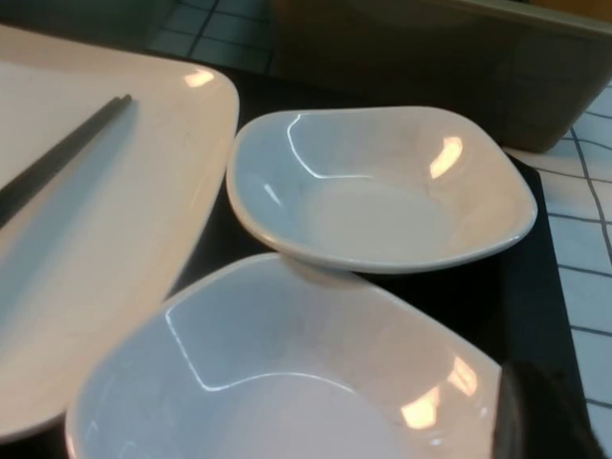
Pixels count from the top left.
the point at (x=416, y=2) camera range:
36.9 cm
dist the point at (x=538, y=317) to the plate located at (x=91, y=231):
19.7 cm
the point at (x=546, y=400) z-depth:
9.5 cm
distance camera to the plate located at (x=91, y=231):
32.1 cm
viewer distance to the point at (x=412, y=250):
34.3 cm
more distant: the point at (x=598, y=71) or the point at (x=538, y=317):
The point at (x=598, y=71)
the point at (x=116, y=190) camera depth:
34.3 cm
